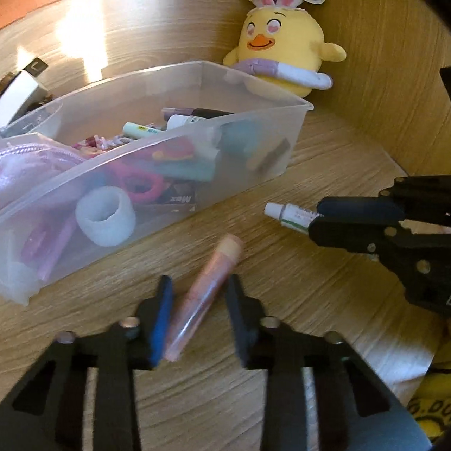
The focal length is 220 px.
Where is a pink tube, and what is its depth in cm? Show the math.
Pixel: (199, 297)
Edges: (189, 290), (211, 304)
Apparent size = √((211 - 189)² + (304 - 290)²) = 26 px
Actual size ≈ 1.4 cm
Distance = focal length · actual size / apparent size = 220 · 1.4 / 26 = 11.8 cm
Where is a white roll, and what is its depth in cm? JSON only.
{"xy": [105, 215], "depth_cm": 11.0}
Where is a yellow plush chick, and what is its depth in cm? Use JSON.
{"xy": [289, 57], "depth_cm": 20.3}
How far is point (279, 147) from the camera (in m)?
0.151
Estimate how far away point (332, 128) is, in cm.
25.2
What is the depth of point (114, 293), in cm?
12.5
